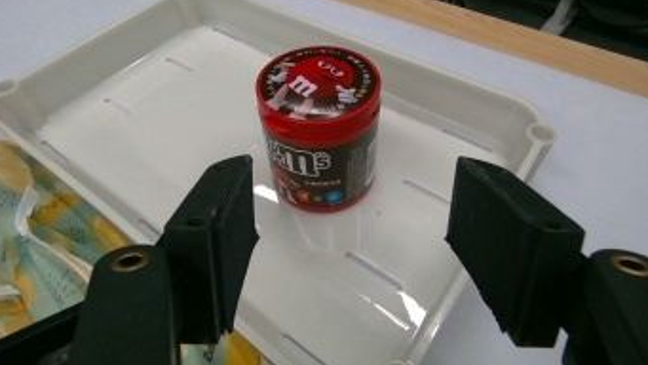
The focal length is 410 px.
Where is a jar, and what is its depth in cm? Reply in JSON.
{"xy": [324, 130], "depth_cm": 19.3}
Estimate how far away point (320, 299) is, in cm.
21.5
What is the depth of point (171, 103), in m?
0.317
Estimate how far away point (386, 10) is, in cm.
41.6
